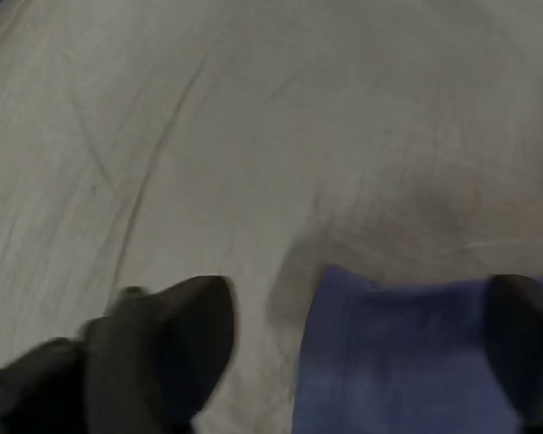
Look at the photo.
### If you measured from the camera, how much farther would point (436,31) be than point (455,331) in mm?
24 millimetres.

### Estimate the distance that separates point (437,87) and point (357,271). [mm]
99 millimetres.

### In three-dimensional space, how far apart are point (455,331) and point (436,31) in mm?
159 millimetres.

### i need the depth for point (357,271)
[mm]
127 millimetres.

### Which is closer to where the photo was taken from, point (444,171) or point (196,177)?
Point (444,171).

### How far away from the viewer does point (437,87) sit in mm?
133 millimetres.

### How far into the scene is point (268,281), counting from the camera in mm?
135 millimetres.

